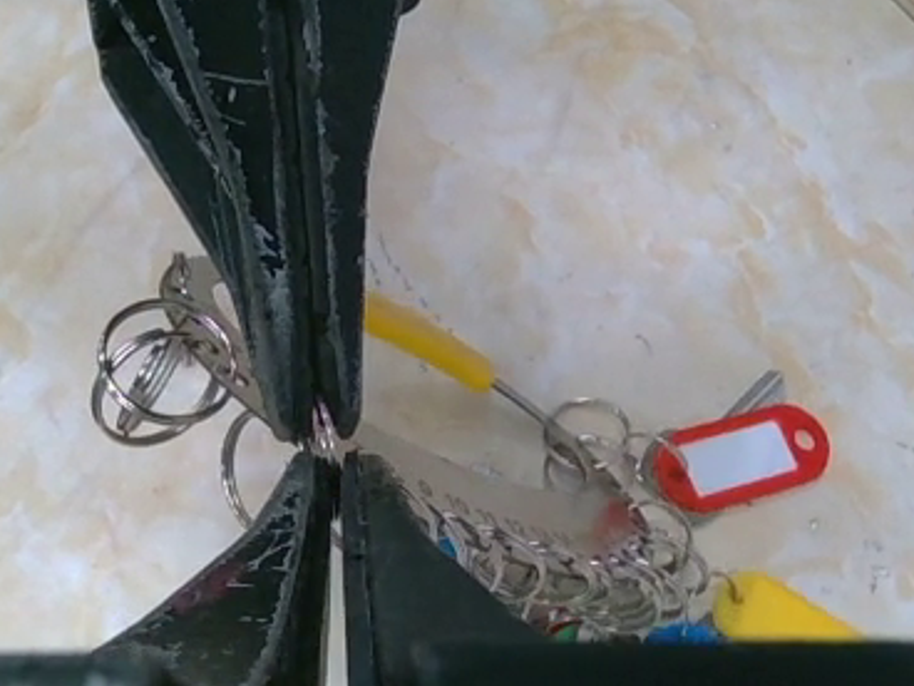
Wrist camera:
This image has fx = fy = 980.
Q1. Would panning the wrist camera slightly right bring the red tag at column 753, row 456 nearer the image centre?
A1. yes

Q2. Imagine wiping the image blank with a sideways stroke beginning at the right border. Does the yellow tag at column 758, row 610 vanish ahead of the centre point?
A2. yes

